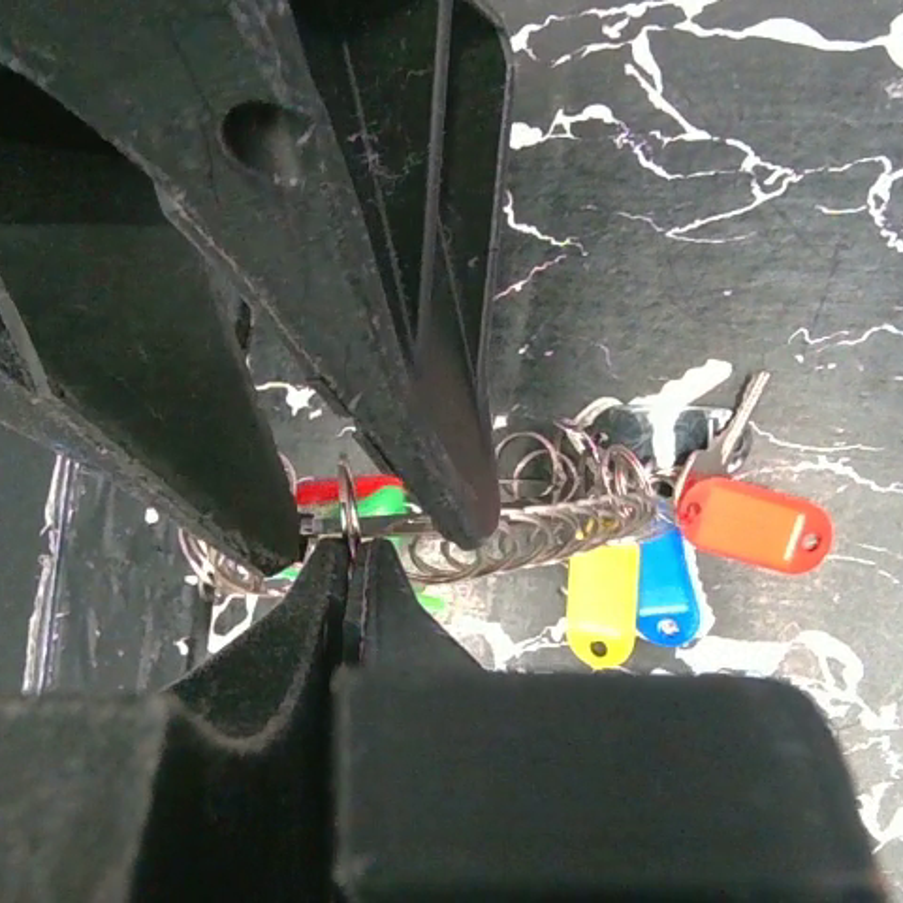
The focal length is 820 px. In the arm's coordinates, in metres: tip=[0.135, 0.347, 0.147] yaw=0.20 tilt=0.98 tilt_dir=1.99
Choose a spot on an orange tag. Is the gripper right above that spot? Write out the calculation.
Orange tag: pixel (751, 525)
Where the gripper would land: (485, 539)
Error right in the image ≈ 0.078 m
Error up in the image ≈ 0.005 m
Image right, in the arm's axes = (cos(yaw), sin(yaw)) = (cos(0.20), sin(0.20)) = (0.980, 0.199)
Image up, in the arm's axes = (-sin(yaw), cos(yaw)) = (-0.199, 0.980)
Move = error right * image right + error up * image up = 0.078 * (0.980, 0.199) + 0.005 * (-0.199, 0.980) = (0.075, 0.020) m
Target = tip + move = (0.135, 0.347) + (0.075, 0.020) = (0.210, 0.367) m
Distance to move = sqrt(0.075^2 + 0.020^2) = 0.078 m
Lined up (within 0.02 m)? 0.078 >= 0.02, so no
